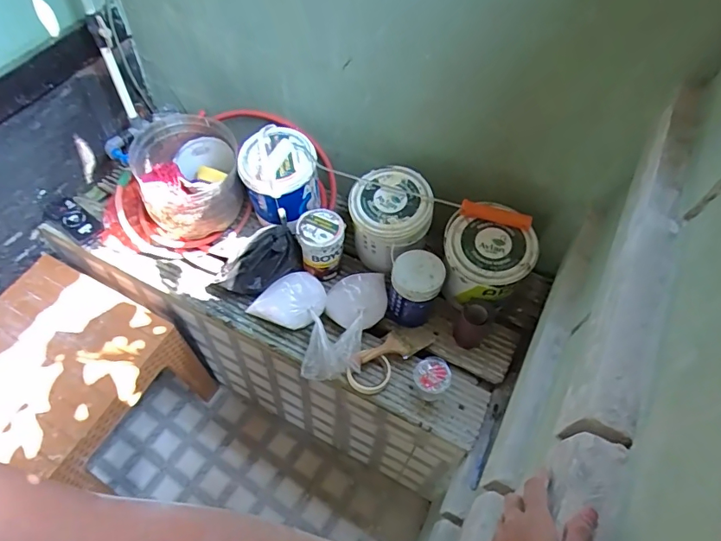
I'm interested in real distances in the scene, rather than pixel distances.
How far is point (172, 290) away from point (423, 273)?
23.68 inches

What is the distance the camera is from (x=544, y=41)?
817mm

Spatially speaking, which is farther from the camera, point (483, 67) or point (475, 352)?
point (475, 352)

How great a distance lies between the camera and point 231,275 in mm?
1102

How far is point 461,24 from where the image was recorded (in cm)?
88.3

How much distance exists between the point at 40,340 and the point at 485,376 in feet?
3.46

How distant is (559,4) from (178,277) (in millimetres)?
946

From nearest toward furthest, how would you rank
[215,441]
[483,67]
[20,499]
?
[20,499], [483,67], [215,441]

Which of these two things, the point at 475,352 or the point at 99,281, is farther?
the point at 99,281

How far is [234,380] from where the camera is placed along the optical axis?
1.45 metres

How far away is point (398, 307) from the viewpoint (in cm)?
109.8

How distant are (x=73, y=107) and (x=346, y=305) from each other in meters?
0.81

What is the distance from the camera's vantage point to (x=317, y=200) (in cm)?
123.4

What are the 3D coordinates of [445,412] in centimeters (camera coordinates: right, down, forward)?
(18.3, 30.8, 104.4)

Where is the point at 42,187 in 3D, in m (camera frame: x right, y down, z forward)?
(-0.789, -0.207, 1.163)

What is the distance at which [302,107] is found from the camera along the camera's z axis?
142.6cm

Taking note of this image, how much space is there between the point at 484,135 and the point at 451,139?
74 millimetres

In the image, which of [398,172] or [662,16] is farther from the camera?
[398,172]

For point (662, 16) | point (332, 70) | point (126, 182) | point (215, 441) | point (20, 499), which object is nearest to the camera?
point (20, 499)

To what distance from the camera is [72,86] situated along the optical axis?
3.626ft

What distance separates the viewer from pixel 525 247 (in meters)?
1.01

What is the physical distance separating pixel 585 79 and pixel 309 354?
0.73 meters

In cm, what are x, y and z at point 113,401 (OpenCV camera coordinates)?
(-56.5, 30.0, 105.8)
